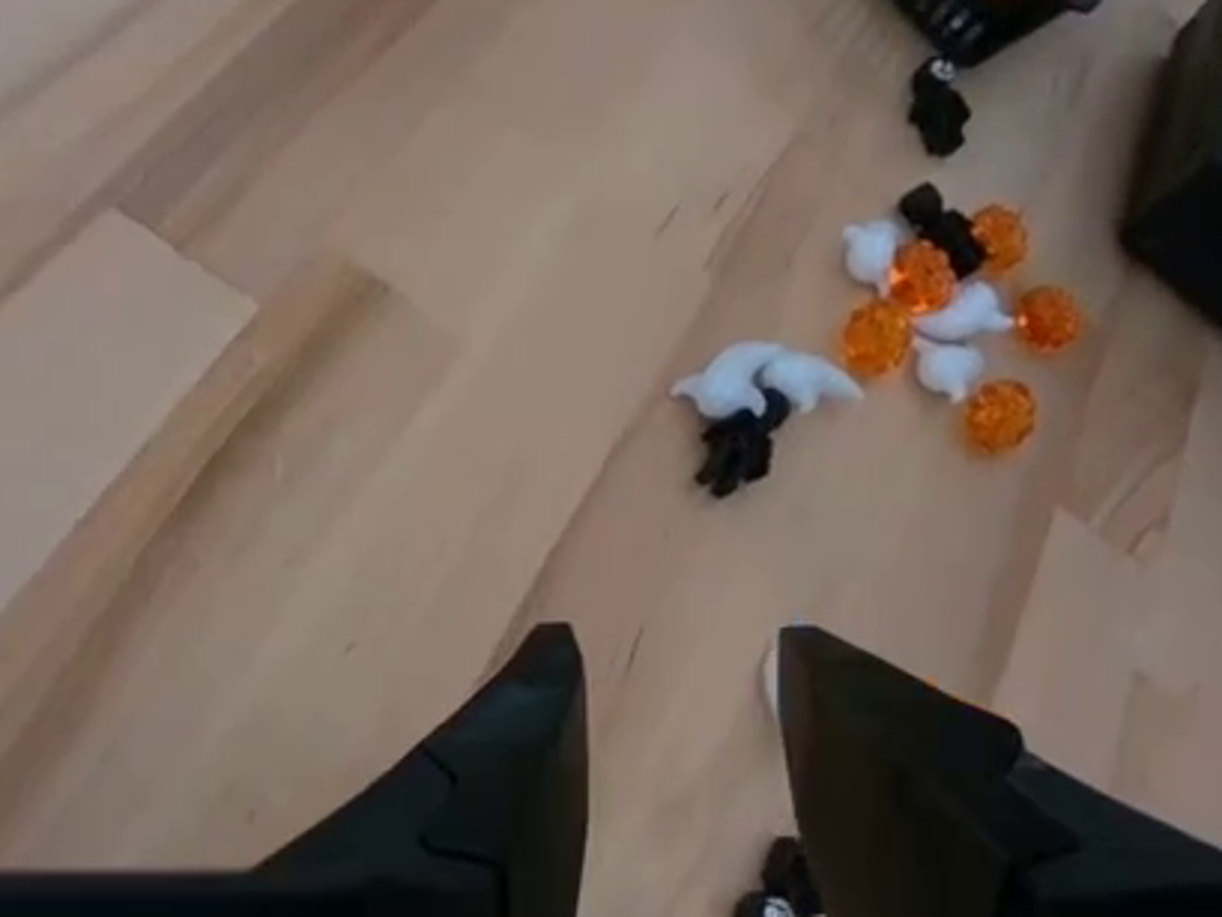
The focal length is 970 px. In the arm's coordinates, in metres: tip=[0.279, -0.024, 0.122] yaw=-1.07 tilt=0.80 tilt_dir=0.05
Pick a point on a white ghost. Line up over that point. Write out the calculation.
White ghost: at (972, 315)
Where the gripper would land: (425, 769)
Gap right in the image ~ 0.168 m
Gap up in the image ~ 0.149 m
Image right, in the arm's axes = (cos(yaw), sin(yaw)) = (cos(-1.07), sin(-1.07)) = (0.480, -0.877)
Image up, in the arm's axes = (-sin(yaw), cos(yaw)) = (0.877, 0.480)
Move = gap right * image right + gap up * image up = 0.168 * (0.480, -0.877) + 0.149 * (0.877, 0.480) = (0.211, -0.076) m
Goal = tip + move = (0.279, -0.024) + (0.211, -0.076) = (0.490, -0.100) m
Distance to move = sqrt(0.211**2 + (-0.076)**2) = 0.224 m
Lined up already (within 0.02 m)? 0.224 >= 0.02, so no
